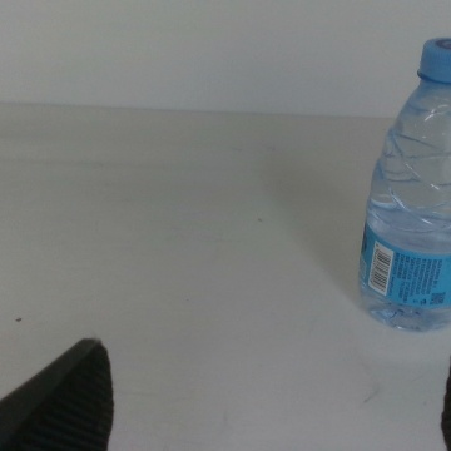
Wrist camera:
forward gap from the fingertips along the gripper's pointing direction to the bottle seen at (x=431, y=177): 0.182 m
